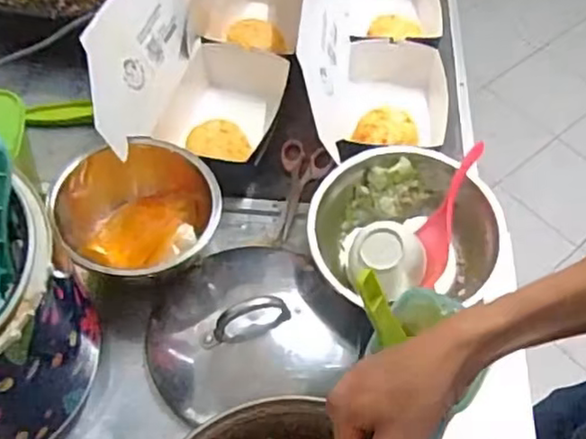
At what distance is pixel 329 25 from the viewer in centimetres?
83.2

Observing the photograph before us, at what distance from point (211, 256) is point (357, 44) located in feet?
1.16

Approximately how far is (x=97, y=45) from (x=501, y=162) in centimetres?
157.8

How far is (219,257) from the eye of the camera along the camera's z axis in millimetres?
762

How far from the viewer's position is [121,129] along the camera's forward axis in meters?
0.74

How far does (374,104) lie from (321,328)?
0.36 m

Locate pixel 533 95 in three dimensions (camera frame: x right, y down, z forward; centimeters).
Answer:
(81.2, -40.9, 221.6)

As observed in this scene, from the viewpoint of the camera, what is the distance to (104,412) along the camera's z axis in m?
0.67

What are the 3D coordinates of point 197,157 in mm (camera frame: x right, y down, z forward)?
(-105, -66, 765)

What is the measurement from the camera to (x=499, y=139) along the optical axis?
2085mm

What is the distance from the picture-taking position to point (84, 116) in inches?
34.17

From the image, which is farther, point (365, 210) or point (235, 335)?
point (365, 210)

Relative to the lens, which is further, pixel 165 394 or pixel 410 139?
pixel 410 139

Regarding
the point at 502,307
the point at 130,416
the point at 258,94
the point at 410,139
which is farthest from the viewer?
the point at 258,94

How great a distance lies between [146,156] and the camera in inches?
31.39

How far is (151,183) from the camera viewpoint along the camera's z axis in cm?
80.5

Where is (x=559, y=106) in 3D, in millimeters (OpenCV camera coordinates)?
(888, -369, 2174)

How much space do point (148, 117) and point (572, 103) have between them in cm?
180.8

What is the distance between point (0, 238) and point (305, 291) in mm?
321

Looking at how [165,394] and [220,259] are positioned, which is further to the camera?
[220,259]

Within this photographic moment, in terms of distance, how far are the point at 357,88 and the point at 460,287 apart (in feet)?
1.13

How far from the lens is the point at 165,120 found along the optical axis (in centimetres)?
80.3

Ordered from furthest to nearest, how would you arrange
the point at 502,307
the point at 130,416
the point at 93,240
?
the point at 93,240
the point at 130,416
the point at 502,307
